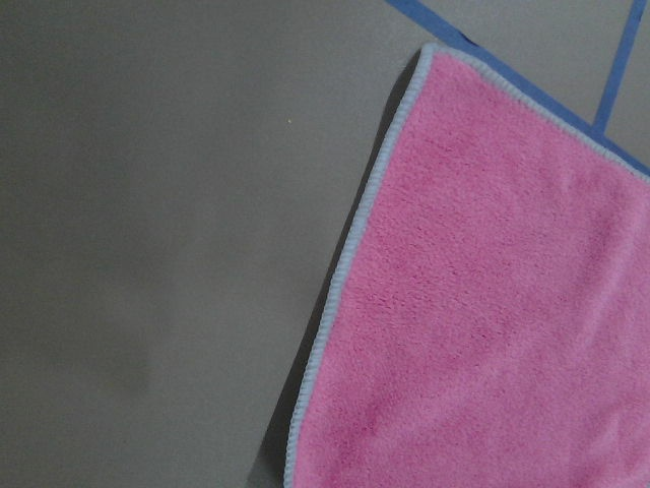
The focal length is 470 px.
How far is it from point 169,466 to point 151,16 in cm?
18.3

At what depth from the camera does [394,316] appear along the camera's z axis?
226 mm

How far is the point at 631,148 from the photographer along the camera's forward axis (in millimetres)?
279

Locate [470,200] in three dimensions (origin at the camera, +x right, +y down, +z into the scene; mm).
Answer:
(74, -23, 239)

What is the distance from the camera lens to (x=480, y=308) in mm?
242

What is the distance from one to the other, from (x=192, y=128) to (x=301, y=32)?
0.065 metres

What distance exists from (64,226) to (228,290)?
0.221ft

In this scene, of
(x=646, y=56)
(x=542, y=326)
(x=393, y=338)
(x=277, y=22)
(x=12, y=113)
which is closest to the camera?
(x=12, y=113)

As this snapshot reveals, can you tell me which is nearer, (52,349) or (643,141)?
(52,349)

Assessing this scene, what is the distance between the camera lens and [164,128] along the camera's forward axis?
0.626 feet

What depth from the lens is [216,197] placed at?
0.199m

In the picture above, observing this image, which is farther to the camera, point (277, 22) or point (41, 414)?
point (277, 22)

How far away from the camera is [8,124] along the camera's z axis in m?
0.173

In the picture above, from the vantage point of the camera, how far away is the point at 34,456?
7.04 inches

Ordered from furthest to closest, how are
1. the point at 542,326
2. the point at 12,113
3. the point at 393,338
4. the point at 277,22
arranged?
the point at 542,326 > the point at 393,338 > the point at 277,22 > the point at 12,113

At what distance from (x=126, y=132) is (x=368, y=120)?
10.6 centimetres

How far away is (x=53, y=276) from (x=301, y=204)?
0.337 ft

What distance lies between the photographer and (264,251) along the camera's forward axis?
0.206m

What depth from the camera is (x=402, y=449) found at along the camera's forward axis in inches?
8.93

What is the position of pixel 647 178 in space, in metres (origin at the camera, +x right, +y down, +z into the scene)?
(0.194, -0.041, 0.282)

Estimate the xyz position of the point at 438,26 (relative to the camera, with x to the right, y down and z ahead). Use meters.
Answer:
(0.056, -0.108, 0.232)

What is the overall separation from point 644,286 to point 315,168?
21.9 cm

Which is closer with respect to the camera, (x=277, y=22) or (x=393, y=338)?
(x=277, y=22)
